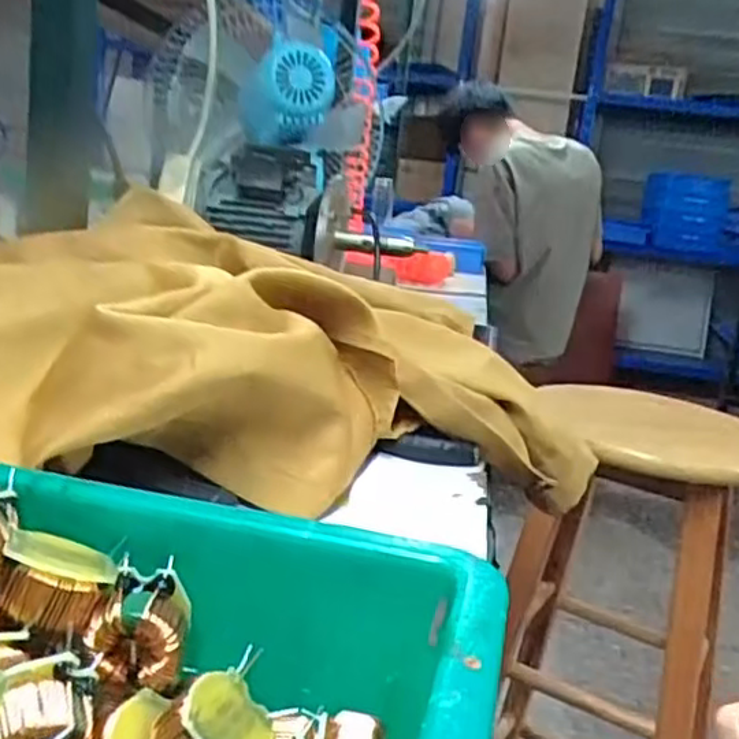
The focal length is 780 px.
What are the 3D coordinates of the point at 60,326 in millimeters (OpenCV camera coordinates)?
(-194, -27, 491)

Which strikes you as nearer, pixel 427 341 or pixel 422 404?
pixel 422 404

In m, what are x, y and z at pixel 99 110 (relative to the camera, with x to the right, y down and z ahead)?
(-0.498, -0.478, 1.441)

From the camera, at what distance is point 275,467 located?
43.8 centimetres

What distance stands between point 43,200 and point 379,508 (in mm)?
1218

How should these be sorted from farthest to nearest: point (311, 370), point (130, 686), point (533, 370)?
point (533, 370)
point (311, 370)
point (130, 686)

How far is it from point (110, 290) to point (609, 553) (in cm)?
188.1

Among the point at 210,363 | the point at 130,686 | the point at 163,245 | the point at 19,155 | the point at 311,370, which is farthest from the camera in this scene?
the point at 19,155

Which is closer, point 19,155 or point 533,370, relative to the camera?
point 19,155

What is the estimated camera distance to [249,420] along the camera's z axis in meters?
0.430

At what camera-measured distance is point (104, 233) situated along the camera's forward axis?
57.8 centimetres

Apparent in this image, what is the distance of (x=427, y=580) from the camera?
0.739 feet

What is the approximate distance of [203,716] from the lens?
0.626ft

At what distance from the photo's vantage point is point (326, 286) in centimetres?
52.0

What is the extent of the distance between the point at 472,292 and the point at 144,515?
1.317m

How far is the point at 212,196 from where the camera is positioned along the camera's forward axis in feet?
2.568

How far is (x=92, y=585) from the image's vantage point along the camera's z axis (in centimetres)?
21.5

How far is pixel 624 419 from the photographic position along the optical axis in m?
0.849

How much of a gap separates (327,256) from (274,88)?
247mm

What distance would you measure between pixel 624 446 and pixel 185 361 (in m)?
0.512

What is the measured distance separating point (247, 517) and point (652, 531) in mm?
2057

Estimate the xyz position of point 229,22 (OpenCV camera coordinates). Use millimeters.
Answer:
(-188, -465, 1047)

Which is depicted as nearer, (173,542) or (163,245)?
(173,542)
